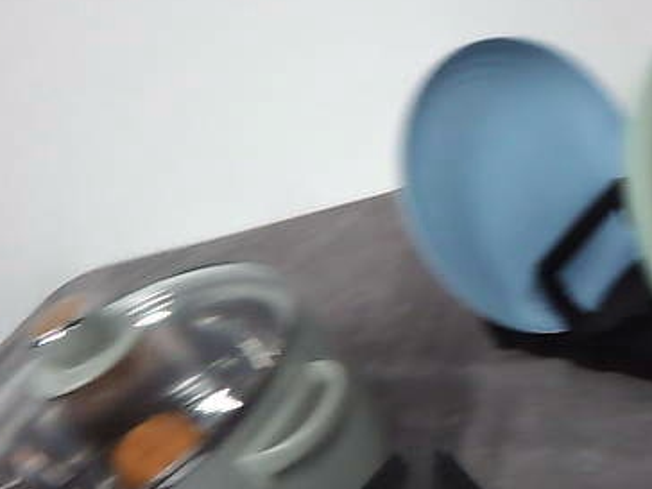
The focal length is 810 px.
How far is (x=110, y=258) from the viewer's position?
3.736ft

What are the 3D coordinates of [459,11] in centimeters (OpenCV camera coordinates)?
(12.5, -21.8, 76.2)

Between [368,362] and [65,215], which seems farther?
[65,215]

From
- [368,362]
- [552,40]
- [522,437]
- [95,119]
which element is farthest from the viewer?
[95,119]

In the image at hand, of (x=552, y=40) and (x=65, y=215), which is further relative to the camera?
(x=65, y=215)

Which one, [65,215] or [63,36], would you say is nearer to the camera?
[63,36]

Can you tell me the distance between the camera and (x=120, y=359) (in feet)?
1.520

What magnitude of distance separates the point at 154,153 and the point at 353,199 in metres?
0.249

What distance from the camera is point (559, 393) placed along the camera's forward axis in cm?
50.1

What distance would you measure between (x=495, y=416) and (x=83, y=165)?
2.319 ft

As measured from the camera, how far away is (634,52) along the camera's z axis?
28.26 inches

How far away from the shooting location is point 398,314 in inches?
26.63

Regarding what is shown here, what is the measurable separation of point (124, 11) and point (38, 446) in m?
0.513

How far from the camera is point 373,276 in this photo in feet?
2.471

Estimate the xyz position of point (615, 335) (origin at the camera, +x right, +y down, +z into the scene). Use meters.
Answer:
(0.183, 0.058, 0.497)

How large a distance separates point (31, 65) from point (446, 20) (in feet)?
1.635

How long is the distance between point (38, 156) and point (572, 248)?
0.771 metres

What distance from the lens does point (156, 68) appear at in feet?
3.041

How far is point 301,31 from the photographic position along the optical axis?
0.835m

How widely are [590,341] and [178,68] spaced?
0.588 metres

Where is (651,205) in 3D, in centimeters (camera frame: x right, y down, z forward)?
(14.7, -1.8, 35.6)

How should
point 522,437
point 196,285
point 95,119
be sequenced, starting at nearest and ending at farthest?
point 522,437 < point 196,285 < point 95,119

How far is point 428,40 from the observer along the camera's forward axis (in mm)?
789
